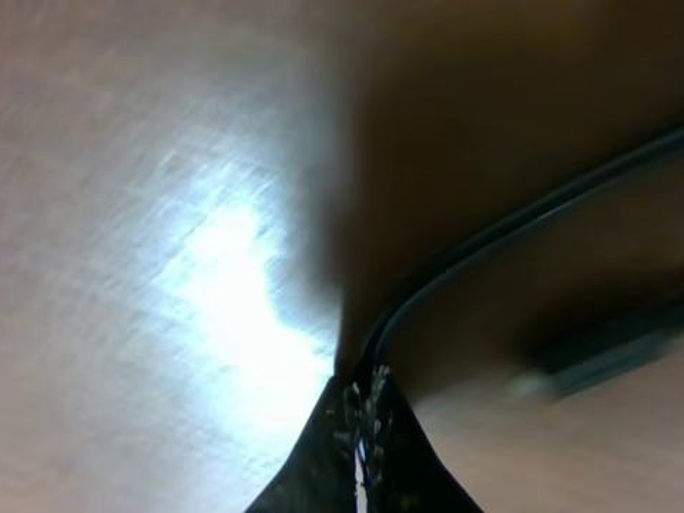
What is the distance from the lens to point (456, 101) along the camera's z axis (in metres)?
0.072

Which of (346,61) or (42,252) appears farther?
(42,252)

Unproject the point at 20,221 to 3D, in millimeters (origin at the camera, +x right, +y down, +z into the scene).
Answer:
(-62, -7, 90)

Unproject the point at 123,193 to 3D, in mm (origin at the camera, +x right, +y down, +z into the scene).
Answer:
(-40, -12, 85)

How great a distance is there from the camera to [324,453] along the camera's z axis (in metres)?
0.069

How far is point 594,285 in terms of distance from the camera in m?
0.081

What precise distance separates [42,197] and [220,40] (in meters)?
0.046

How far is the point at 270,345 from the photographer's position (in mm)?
95

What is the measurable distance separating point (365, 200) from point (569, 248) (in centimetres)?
3.6

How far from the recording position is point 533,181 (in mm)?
75

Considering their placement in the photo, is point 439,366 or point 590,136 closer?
point 590,136

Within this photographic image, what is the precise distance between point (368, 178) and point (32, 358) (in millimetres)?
86

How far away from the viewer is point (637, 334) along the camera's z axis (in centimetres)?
8.4

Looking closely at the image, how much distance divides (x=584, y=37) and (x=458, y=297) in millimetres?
46

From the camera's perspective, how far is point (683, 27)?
0.209 feet

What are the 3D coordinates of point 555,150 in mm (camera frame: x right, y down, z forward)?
(34, -17, 73)

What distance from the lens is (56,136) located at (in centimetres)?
8.2

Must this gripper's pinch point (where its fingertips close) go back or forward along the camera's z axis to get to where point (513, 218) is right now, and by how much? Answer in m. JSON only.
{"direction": "back", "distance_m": 0.017}

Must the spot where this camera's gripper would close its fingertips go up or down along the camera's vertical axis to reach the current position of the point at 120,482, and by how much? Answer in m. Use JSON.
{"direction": "down", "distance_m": 0.023}

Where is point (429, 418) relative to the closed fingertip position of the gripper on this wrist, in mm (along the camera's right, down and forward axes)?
(17, 0, 3)

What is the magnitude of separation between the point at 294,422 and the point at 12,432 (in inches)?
2.86

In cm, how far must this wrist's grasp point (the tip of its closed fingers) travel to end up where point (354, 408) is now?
1.2

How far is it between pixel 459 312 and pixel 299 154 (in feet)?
0.135

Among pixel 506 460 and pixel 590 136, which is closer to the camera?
pixel 590 136

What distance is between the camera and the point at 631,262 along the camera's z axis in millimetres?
79
